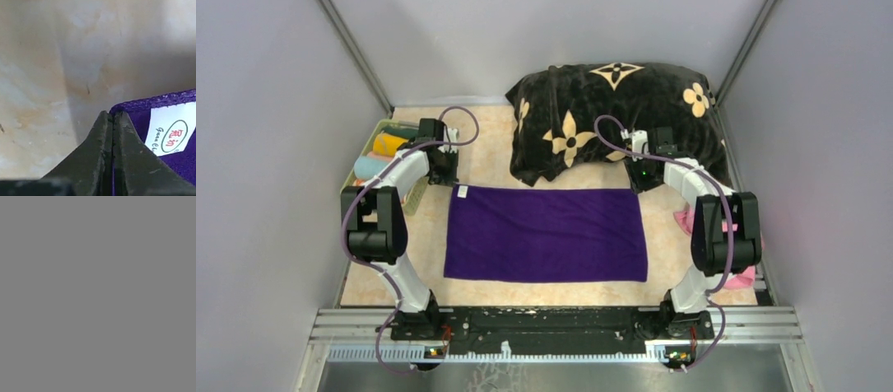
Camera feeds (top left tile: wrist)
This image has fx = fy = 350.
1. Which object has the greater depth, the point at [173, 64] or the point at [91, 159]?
The point at [173, 64].
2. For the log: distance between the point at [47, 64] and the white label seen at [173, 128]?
73 millimeters.
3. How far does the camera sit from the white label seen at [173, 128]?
169 millimeters.
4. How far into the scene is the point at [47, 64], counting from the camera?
184 millimeters.
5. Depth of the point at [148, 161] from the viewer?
93 millimeters.
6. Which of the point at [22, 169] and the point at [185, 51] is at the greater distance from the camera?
The point at [22, 169].
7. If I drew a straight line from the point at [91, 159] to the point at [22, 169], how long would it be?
134 millimeters.
